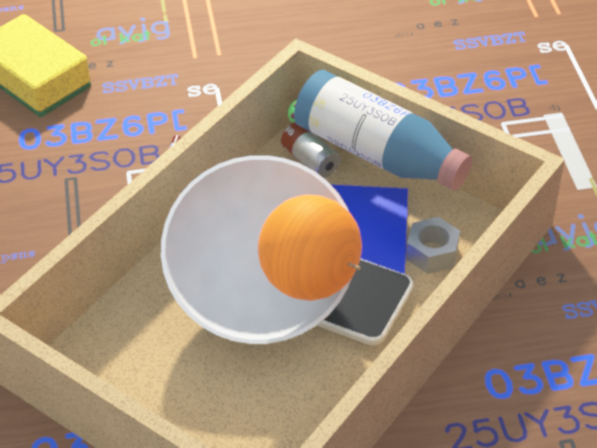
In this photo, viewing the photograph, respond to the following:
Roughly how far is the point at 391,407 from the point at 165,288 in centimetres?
21.4

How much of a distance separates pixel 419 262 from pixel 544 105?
0.234 metres

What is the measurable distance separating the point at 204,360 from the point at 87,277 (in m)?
0.111

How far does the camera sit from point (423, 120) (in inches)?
39.98

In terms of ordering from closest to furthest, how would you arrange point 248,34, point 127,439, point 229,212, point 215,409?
point 127,439
point 215,409
point 229,212
point 248,34

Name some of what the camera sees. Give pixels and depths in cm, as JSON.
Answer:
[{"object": "bowl", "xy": [228, 252], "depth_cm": 99.9}, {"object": "nut", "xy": [436, 235], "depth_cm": 104.1}]

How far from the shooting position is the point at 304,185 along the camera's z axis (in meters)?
0.984

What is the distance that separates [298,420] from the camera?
931 mm

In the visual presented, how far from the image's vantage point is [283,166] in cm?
97.7

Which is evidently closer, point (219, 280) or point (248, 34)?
point (219, 280)

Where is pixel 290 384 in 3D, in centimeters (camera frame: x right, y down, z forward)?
(-0.6, 11.8, 95.3)

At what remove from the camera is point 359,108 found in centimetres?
102.3

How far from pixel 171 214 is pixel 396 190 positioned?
21.7cm

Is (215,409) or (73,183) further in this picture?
(73,183)

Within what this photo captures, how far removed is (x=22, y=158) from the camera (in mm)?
1127

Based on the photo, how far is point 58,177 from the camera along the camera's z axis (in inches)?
43.69

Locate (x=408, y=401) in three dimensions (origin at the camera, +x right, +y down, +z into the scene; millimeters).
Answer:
(80, 129, 942)

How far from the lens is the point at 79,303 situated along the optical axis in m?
0.992
